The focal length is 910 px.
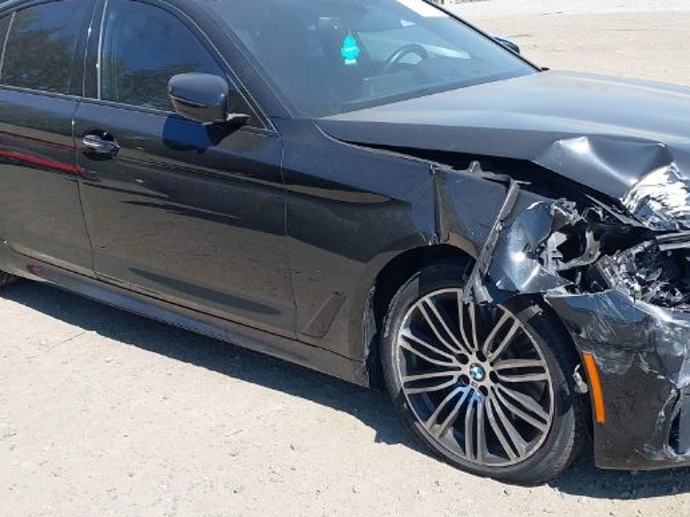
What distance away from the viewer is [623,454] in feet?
9.40

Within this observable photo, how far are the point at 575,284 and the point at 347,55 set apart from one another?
1.67m

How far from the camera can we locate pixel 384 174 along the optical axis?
10.7ft

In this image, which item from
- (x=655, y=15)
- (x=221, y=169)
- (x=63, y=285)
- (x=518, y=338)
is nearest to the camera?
(x=518, y=338)

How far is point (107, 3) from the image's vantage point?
439cm

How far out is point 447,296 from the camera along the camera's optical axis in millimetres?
3147

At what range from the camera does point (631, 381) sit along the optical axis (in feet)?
9.04

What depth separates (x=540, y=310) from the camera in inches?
114

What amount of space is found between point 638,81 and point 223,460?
2651 mm

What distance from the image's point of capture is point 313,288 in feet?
11.6

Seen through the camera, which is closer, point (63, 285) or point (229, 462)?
point (229, 462)

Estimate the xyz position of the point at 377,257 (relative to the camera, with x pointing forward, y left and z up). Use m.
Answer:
(3.27, -0.12, 0.00)

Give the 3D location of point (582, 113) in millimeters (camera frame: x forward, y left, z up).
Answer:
(3373, -898, 549)

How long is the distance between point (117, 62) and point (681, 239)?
2724 millimetres

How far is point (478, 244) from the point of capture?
295 centimetres

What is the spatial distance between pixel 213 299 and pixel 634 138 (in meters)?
1.90

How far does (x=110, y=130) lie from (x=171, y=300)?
0.81 meters

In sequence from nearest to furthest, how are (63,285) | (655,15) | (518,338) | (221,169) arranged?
(518,338), (221,169), (63,285), (655,15)

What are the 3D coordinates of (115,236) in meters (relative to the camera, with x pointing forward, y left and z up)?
(4.29, 1.06, 0.10)

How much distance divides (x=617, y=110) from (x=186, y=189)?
1796 mm

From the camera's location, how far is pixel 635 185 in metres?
2.87

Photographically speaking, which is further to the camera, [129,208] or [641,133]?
[129,208]

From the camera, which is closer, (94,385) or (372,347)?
(372,347)
